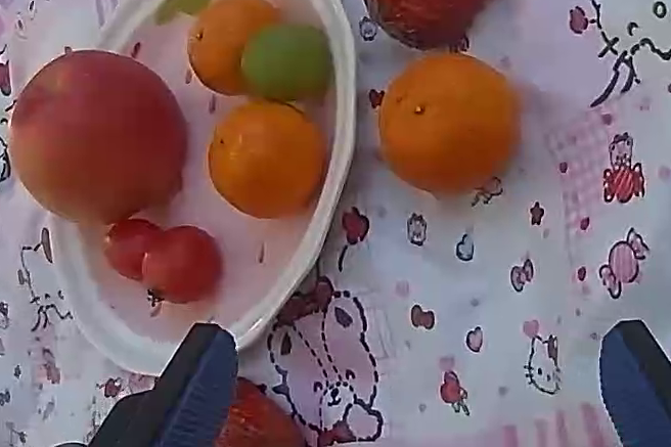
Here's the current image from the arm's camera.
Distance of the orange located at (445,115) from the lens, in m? 0.179 metres
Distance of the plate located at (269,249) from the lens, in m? 0.246 metres
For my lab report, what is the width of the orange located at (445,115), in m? 0.042 metres
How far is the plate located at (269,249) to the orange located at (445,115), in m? 0.106 metres
